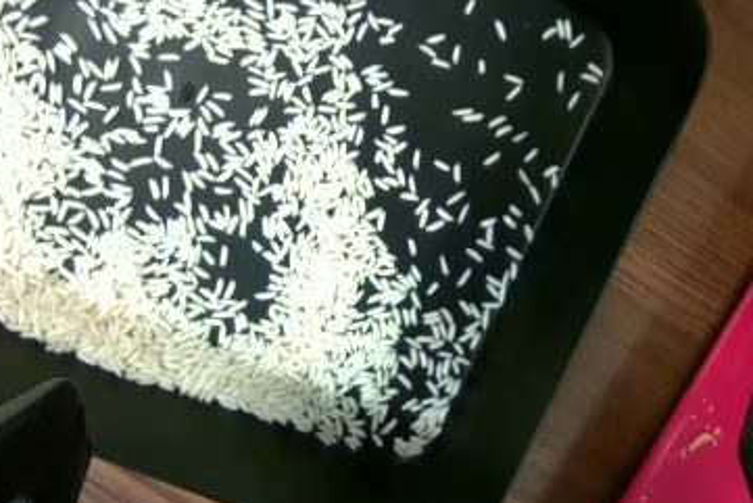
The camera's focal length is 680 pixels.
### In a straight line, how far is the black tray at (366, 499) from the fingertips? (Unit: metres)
0.135

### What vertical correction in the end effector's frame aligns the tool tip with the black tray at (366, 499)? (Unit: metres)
0.112 down

